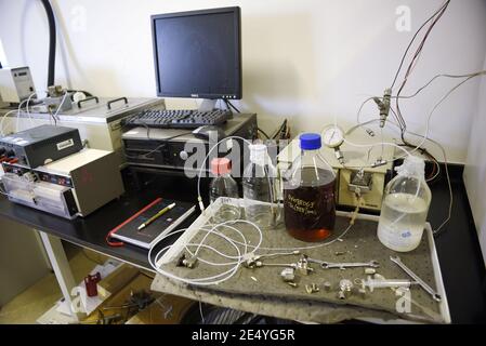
Let's figure out how wide the black computer monitor is.
Answer: about 0.4 meters
How far away does the glass bottle with white liquid at pixel column 405, row 207 sit from the point where this was shot?
Answer: about 1.0 meters
Tell me the actual length of the computer keyboard.
Answer: about 0.4 meters
What is the distance between the camera and the black computer monitor?
Answer: about 1.5 meters
Need depth of the computer keyboard from the camera.
Answer: about 1.5 meters
